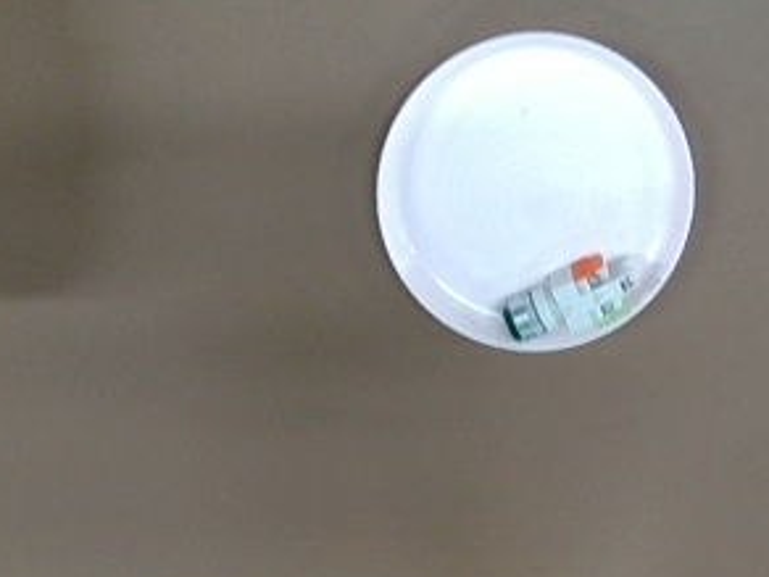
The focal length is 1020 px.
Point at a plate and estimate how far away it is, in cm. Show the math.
Position in the image: (535, 156)
Edge pixels: (535, 32), (535, 351)
Size in the image = 351 − 32 = 319 px
True size ≈ 18.3 cm
Distance from the camera = focal length × true size / size in the image = 1020 × 18.3 / 319 = 58.5 cm
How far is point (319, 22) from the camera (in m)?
0.57
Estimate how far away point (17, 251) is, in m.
0.64
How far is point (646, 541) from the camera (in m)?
0.71
